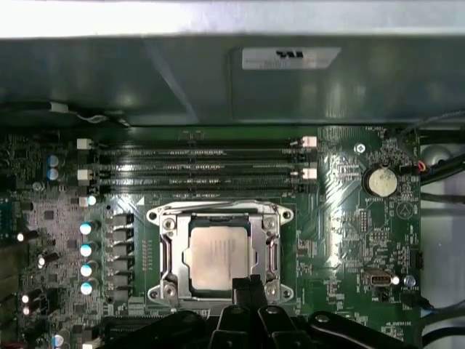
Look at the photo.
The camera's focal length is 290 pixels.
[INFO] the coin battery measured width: 2.3 centimeters
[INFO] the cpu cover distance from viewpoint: 19.9 centimeters
